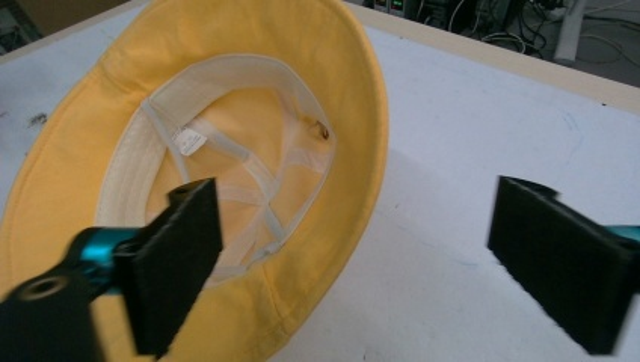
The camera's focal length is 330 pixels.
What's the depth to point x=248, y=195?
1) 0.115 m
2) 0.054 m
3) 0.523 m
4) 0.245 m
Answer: 4
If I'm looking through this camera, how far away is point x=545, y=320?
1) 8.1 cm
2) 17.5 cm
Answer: 2
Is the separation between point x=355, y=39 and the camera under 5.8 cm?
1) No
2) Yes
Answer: 1
